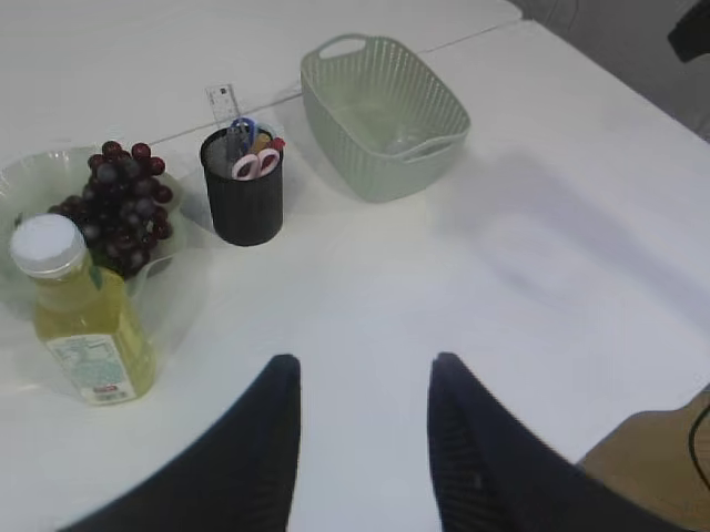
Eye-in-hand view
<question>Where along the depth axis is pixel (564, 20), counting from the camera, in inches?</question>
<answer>About 47.5 in.</answer>
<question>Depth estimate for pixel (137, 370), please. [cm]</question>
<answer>45.4 cm from the camera.</answer>
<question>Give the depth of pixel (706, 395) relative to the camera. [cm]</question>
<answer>55.0 cm, roughly.</answer>
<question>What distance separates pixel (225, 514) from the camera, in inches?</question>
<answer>Approximately 2.5 in.</answer>
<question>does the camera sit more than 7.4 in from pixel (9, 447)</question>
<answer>Yes</answer>
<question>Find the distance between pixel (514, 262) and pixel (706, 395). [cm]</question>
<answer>approx 22.7 cm</answer>
